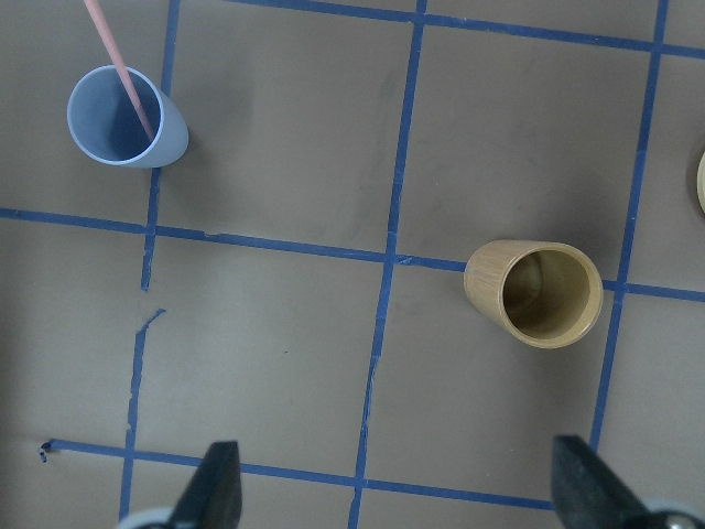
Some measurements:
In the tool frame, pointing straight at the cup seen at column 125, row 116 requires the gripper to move up.
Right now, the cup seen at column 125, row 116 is 44.2cm from the gripper tips.
